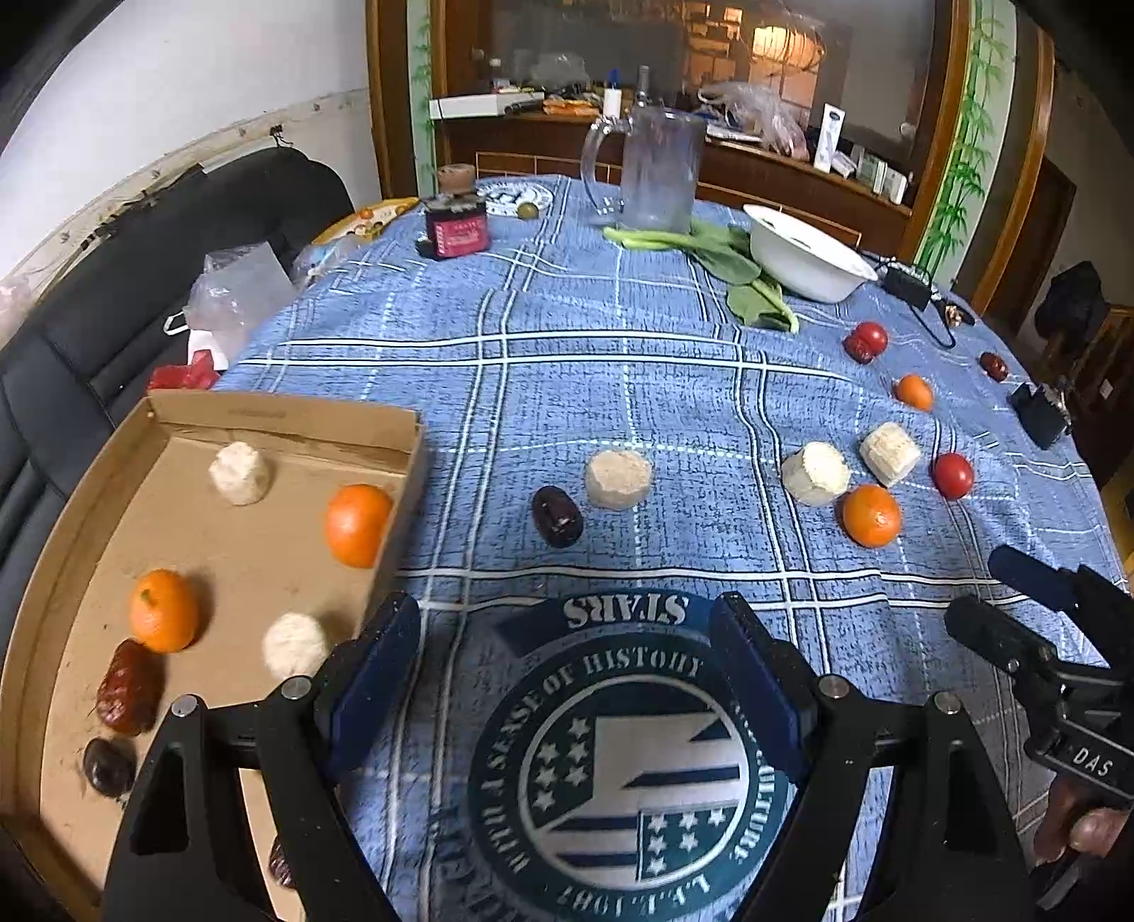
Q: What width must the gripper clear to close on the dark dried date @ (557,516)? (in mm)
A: ~19mm.
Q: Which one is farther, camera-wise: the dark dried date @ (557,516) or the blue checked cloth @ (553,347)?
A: The blue checked cloth.
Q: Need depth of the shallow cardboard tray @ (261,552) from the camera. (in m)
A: ~0.165m.
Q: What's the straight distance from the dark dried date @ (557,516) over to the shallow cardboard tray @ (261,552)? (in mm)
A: ~140mm.
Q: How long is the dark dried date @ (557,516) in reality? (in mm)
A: ~27mm.
